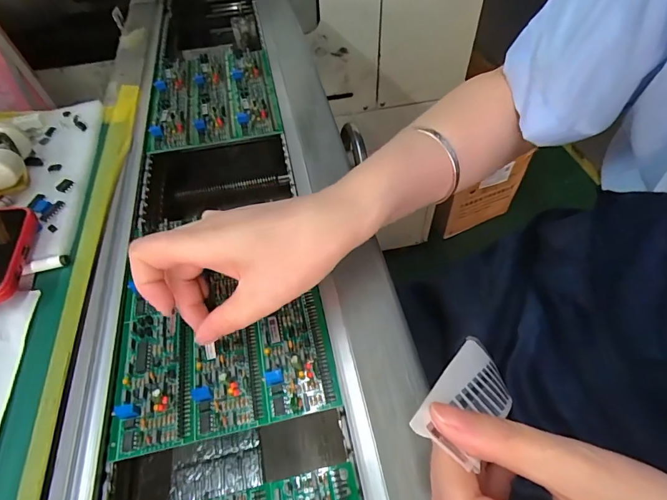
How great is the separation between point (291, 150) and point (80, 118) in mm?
194

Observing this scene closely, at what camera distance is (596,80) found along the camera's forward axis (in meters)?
0.236

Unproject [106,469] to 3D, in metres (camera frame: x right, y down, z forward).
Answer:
(-0.119, 0.116, 0.209)

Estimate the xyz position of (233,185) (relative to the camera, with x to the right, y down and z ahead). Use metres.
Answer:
(-0.111, -0.071, 0.439)

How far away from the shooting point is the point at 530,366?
0.358 meters

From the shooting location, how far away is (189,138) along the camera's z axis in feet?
1.225

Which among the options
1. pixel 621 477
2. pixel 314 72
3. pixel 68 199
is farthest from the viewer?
pixel 314 72

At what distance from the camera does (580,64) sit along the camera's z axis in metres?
0.238

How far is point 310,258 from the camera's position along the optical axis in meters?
0.205

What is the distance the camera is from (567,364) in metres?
0.338

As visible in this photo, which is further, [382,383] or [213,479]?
[213,479]

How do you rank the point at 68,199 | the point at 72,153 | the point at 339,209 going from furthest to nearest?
the point at 72,153
the point at 68,199
the point at 339,209

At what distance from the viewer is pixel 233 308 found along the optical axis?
216 millimetres

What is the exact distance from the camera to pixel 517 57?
0.287 metres

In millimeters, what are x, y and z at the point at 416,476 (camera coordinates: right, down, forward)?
(40, 108, 190)

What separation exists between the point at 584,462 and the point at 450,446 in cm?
4.5

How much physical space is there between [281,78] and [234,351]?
0.289 meters

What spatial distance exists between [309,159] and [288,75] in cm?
11.5

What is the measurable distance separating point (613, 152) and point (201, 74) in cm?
39.9

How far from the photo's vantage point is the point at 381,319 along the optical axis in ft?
0.777

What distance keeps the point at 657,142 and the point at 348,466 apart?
254 mm

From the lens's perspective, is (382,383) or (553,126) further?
(553,126)

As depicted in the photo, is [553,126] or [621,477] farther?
[553,126]
